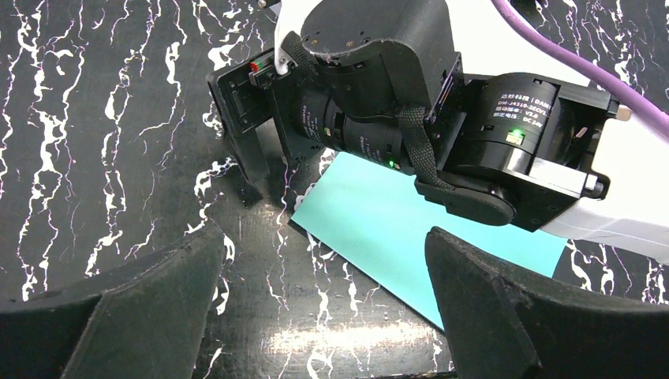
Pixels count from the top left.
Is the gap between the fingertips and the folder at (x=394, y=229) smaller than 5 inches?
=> No
